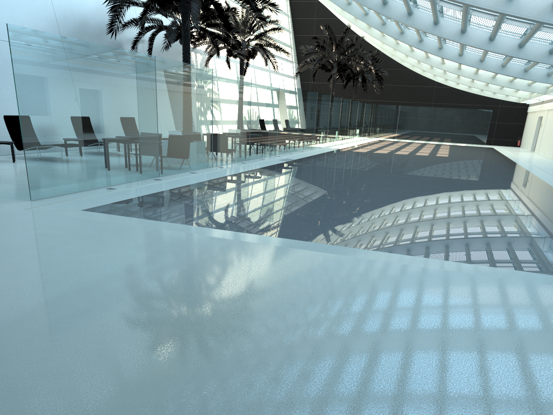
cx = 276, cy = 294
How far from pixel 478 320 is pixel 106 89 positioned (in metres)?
8.37

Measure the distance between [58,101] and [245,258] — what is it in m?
5.21

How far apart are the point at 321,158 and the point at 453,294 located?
15487mm

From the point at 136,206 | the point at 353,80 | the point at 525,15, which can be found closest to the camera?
the point at 136,206

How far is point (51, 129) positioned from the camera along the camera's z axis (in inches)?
320

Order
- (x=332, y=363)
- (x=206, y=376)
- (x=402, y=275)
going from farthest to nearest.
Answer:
(x=402, y=275) > (x=332, y=363) > (x=206, y=376)

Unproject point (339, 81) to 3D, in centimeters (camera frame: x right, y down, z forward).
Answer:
(549, -1849, 4073)

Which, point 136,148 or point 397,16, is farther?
point 397,16

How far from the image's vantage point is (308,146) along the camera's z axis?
23.1 meters

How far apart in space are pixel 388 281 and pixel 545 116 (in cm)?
3083

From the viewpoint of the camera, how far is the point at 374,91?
131 ft

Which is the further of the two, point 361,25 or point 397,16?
point 361,25

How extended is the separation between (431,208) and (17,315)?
8.08 m

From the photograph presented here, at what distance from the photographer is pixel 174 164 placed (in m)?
12.0

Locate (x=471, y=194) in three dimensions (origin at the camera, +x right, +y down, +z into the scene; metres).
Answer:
(4.84, -2.50, 11.72)

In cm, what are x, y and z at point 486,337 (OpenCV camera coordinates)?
(171, 34, 383)

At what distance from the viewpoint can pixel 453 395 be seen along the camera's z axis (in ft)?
9.82

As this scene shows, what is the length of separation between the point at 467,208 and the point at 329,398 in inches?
322

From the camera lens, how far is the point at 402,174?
596 inches

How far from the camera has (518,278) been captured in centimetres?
545

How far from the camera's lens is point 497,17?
42.8ft

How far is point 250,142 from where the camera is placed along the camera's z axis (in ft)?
53.5

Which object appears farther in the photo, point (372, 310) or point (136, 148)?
point (136, 148)
